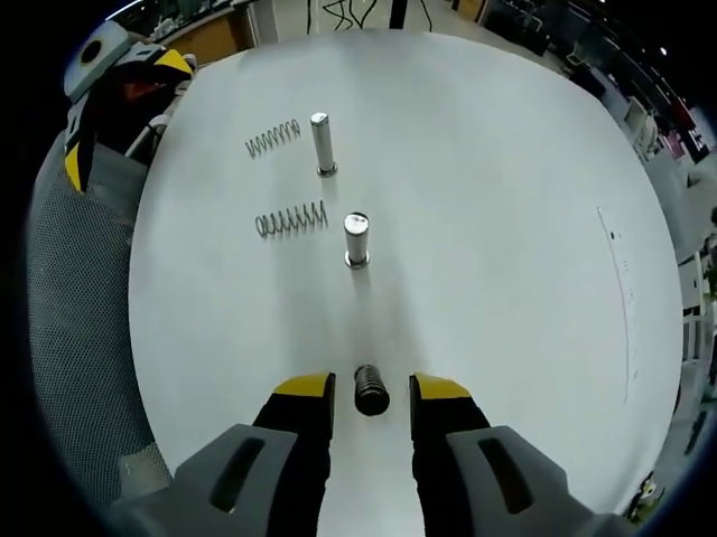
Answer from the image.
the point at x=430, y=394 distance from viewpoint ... 3.4 inches
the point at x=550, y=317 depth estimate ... 6.4 inches
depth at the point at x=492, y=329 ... 6.3 inches
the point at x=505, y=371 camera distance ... 6.0 inches
